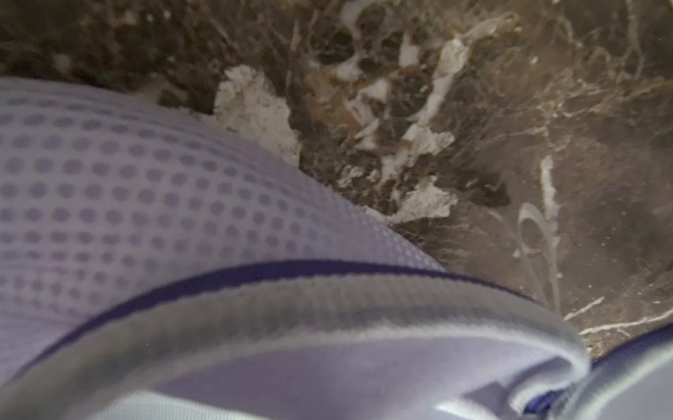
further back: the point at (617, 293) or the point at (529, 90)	the point at (617, 293)
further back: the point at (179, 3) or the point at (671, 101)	the point at (671, 101)
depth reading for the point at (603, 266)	18.4 cm
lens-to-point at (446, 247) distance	14.0 cm
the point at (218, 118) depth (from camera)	8.8 cm
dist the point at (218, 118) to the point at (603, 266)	18.6 cm
